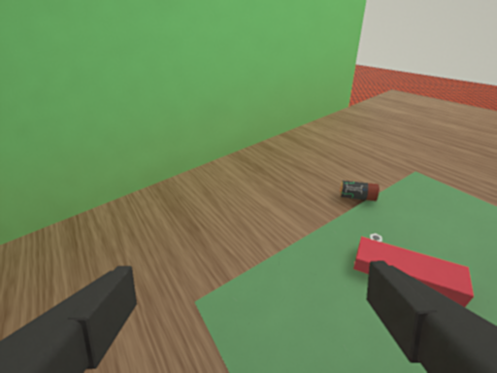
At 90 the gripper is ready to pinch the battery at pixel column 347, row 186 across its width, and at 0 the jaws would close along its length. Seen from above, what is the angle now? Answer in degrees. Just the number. 17
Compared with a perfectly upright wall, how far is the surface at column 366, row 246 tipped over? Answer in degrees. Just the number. 90
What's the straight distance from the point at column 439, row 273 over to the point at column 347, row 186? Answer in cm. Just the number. 15
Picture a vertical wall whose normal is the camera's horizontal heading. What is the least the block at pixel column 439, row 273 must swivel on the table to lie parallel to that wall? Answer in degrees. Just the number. 27
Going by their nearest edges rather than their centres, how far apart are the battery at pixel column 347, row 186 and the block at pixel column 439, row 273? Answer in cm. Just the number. 9
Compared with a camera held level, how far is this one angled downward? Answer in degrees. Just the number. 36
